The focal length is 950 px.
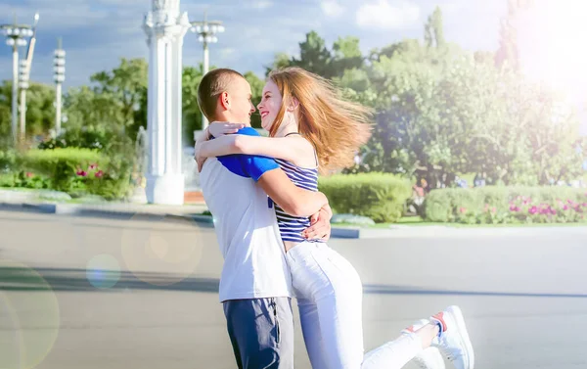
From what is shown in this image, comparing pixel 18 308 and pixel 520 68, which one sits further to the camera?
pixel 520 68

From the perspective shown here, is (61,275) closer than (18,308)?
No

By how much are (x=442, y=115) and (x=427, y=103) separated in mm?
572

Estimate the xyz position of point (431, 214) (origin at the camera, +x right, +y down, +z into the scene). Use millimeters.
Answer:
(3119, 683, 21438)

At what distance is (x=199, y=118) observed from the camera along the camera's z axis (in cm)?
5662

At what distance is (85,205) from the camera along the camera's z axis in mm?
24266

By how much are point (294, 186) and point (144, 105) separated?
191 ft

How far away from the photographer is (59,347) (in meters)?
6.59

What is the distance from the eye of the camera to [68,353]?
639 centimetres

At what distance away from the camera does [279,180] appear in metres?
3.18

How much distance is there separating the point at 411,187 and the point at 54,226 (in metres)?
7.96

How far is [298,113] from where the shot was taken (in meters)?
3.48

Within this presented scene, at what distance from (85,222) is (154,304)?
11702 millimetres

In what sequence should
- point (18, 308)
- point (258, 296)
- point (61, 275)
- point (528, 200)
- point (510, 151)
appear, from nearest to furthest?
1. point (258, 296)
2. point (18, 308)
3. point (61, 275)
4. point (528, 200)
5. point (510, 151)

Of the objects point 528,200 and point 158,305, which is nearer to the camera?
point 158,305

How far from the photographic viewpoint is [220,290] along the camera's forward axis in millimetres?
3281

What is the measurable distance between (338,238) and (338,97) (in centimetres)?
1368

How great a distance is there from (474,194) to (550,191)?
233 cm

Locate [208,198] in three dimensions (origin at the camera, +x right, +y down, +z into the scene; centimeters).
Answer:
(-30, 5, 335)

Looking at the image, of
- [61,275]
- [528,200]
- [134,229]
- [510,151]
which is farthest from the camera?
[510,151]

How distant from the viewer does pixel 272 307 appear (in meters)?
3.18

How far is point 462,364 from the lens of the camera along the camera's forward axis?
4254 mm

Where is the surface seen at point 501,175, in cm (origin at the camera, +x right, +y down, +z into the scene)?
(588, -25, 2689)
